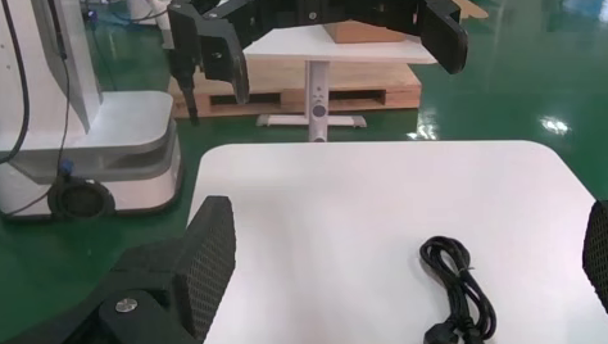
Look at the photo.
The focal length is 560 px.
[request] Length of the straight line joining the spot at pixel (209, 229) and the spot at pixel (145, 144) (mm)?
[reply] It's about 1640 millimeters.
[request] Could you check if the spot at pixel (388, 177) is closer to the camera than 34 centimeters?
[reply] nope
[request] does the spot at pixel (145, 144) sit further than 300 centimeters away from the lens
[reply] nope
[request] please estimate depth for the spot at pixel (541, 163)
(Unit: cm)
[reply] That's 82.9 centimeters.
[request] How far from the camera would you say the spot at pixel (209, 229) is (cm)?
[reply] I'd say 13.2 centimeters.
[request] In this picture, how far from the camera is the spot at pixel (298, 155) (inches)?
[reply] About 35.6 inches.
